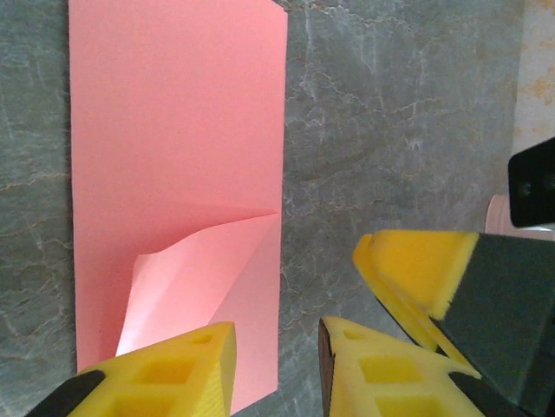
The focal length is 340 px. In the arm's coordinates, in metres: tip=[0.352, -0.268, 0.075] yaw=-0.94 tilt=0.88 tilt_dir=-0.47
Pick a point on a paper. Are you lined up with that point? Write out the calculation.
Paper: at (178, 80)
Spot straight below the gripper: (167, 288)
Gap right in the image ≈ 0.008 m
Gap up in the image ≈ 0.081 m
Image right, in the arm's axes = (cos(yaw), sin(yaw)) = (cos(-0.94), sin(-0.94)) = (0.590, -0.808)
Image up, in the arm's axes = (-sin(yaw), cos(yaw)) = (0.808, 0.590)
Move = gap right · image right + gap up · image up = 0.008 · (0.590, -0.808) + 0.081 · (0.808, 0.590) = (0.070, 0.041) m
Target = tip + move = (0.352, -0.268) + (0.070, 0.041) = (0.422, -0.227) m
Distance to move = √(0.070² + 0.041²) = 0.081 m
Lined up (within 0.02 m)? 0.081 ≥ 0.02, so no
